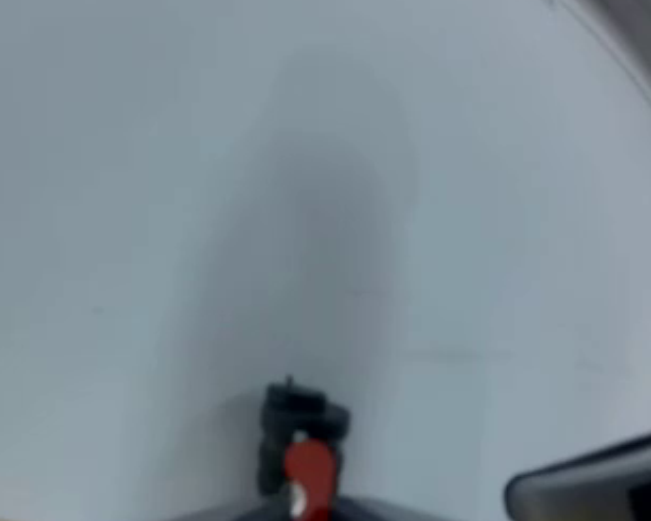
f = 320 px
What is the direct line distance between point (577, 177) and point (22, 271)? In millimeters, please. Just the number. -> 946
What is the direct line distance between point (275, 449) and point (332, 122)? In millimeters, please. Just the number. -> 380
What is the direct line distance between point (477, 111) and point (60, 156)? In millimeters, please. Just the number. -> 596
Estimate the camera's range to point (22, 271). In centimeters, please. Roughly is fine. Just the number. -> 25
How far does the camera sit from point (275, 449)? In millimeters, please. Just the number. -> 237
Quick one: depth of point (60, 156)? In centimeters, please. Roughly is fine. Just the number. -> 29
